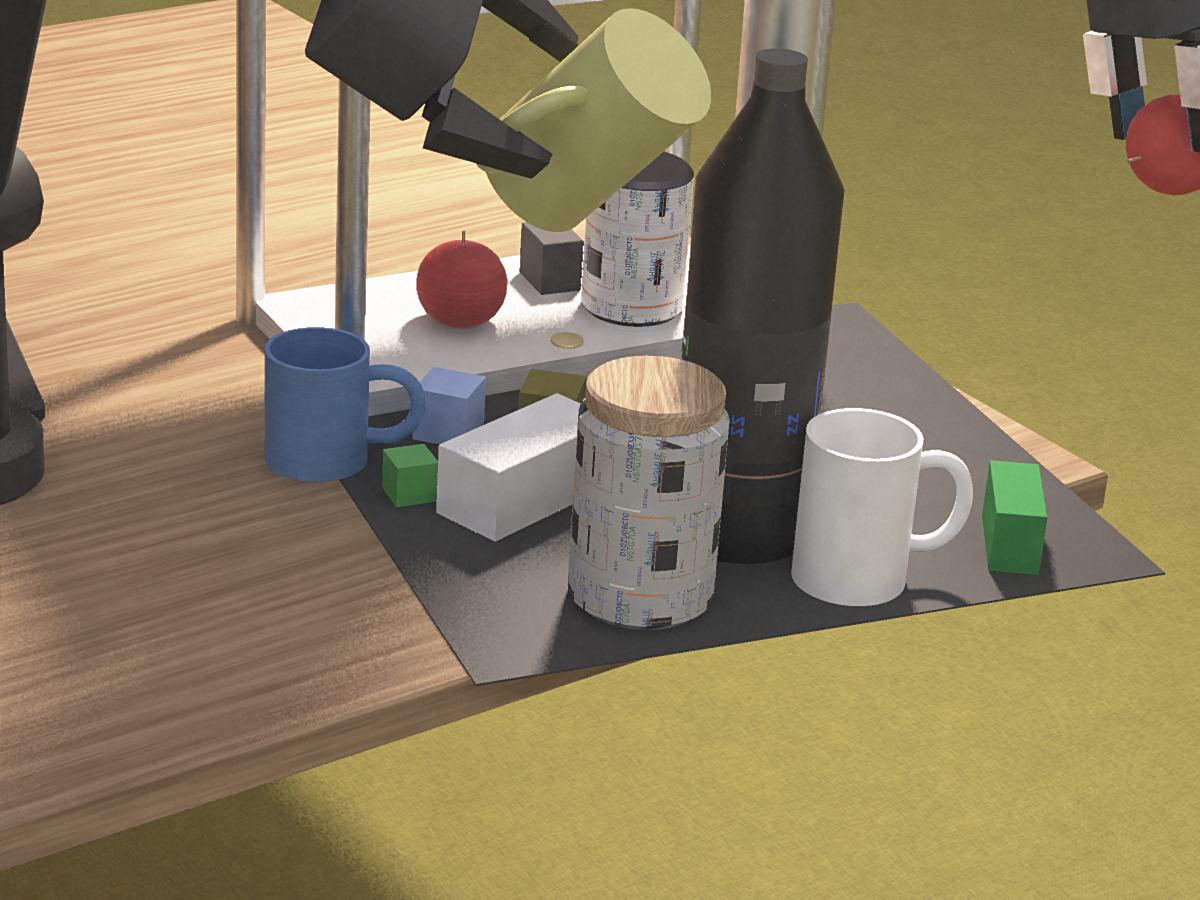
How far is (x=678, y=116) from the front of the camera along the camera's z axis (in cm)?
138.6

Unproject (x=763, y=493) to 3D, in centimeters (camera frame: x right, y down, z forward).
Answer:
(9.9, 2.6, 166.1)

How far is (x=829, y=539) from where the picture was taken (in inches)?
64.15

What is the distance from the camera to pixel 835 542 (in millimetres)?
1628

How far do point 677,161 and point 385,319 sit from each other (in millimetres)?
234

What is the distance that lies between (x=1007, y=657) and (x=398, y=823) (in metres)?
0.722

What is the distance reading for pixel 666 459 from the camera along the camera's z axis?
1547 mm

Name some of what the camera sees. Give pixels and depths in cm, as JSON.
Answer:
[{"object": "bottle", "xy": [765, 299], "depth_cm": 160.2}]

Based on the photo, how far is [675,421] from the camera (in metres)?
1.541

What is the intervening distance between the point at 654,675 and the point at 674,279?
3.192ft

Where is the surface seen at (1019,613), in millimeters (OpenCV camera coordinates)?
(460, 179, 3004)

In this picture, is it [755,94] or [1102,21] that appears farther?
[1102,21]

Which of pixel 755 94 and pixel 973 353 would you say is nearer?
pixel 755 94

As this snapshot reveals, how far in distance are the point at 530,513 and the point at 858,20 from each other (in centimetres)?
328.5

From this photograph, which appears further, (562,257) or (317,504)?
(562,257)

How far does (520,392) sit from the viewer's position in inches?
70.54

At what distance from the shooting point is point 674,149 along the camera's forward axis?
6.775 ft

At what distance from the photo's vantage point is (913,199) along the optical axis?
4.094 metres
